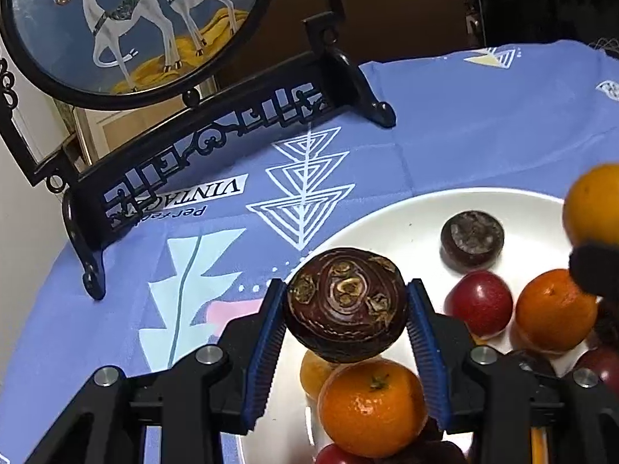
From the camera's view, to catch the dark brown fruit located at (348, 297) before it topples sideways into the big orange mandarin located at (554, 315), put the support on its left or right side?
Options: left | right
right
To have a horizontal scan of the image reach the big orange mandarin located at (554, 315) only after the orange fruit located at (370, 405), should it begin at the left or right edge?
Options: left | right
left
